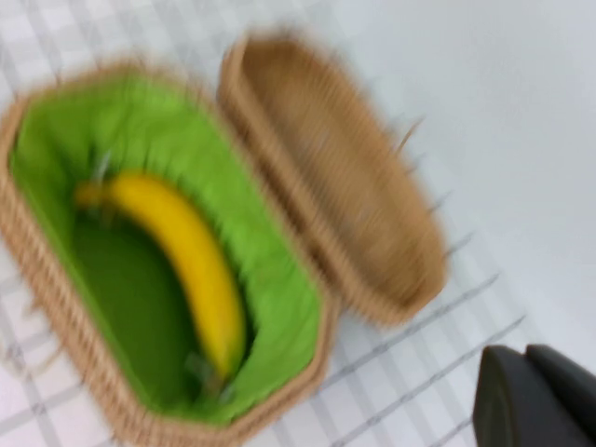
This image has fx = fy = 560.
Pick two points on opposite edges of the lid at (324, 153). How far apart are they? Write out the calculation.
True span ≈ 28.1 cm
Endpoints: (254, 35), (418, 310)
Span in the image = √((418 - 254)² + (310 - 35)²) = 320 px
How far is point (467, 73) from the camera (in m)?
0.600
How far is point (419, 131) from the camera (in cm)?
64.4
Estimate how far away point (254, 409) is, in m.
0.388
